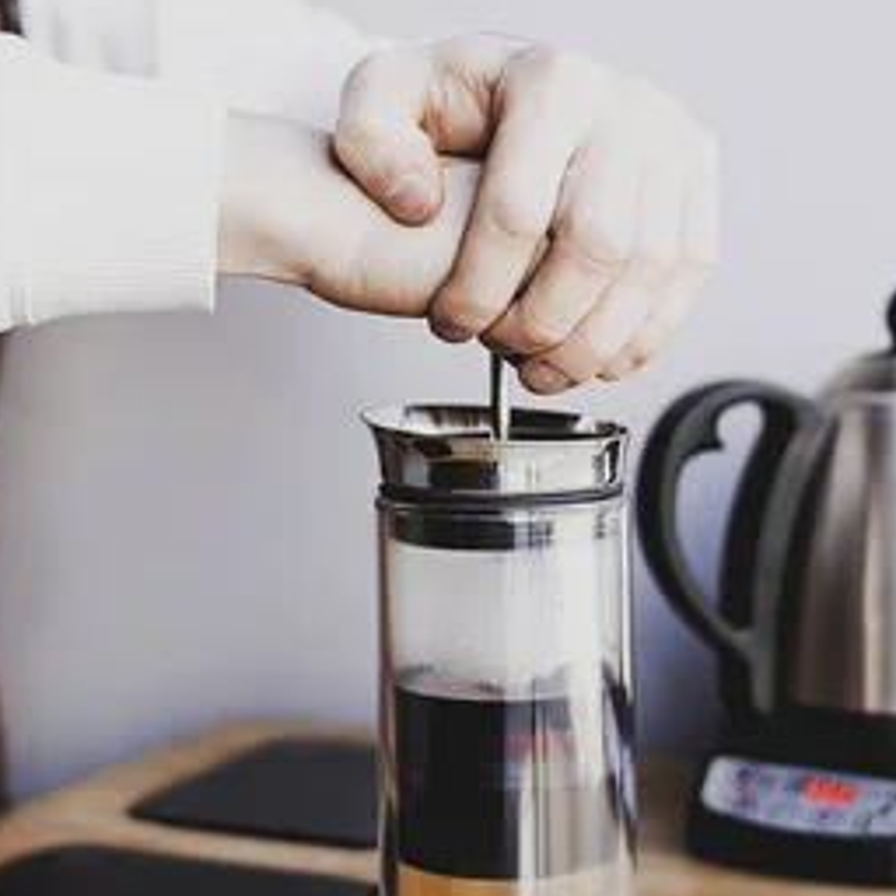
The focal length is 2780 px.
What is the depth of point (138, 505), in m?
1.409
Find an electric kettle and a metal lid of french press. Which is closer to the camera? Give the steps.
Electric kettle: at (873, 561), depth ≈ 108.1 cm
Metal lid of french press: at (495, 460), depth ≈ 86.3 cm
Compare the depths: 86.3 < 108.1
Answer: metal lid of french press
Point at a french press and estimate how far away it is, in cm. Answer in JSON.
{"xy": [502, 736], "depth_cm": 88.3}
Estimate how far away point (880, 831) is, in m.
1.050
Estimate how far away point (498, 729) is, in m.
0.884
